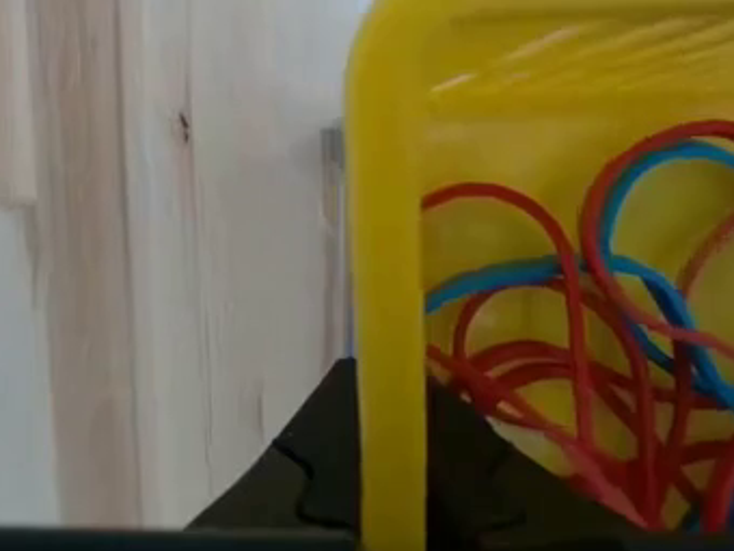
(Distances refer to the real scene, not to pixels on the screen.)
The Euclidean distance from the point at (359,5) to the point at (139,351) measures 159 millimeters.
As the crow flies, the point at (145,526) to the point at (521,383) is 223 millimeters.
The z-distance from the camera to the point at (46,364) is 275 millimeters.
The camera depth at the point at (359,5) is 257 millimeters.
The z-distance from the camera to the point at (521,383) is 129 millimeters.
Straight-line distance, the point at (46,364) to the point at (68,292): 32 millimeters.
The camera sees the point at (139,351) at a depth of 277 millimeters.
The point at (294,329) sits 281 millimeters from the camera.
